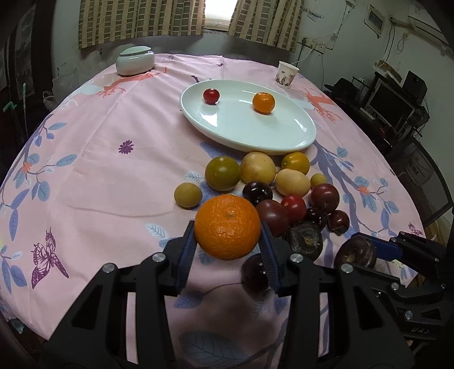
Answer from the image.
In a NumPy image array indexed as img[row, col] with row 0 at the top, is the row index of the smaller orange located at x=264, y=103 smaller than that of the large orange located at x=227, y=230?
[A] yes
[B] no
[A]
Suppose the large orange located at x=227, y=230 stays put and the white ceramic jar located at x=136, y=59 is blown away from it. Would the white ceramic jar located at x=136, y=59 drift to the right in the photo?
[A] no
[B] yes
[A]
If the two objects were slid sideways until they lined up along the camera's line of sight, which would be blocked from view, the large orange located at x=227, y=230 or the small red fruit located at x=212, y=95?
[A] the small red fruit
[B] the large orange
[A]
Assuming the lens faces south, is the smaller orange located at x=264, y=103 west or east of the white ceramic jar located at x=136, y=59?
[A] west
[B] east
[A]
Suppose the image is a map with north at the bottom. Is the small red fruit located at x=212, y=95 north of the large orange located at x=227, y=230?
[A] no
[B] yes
[A]
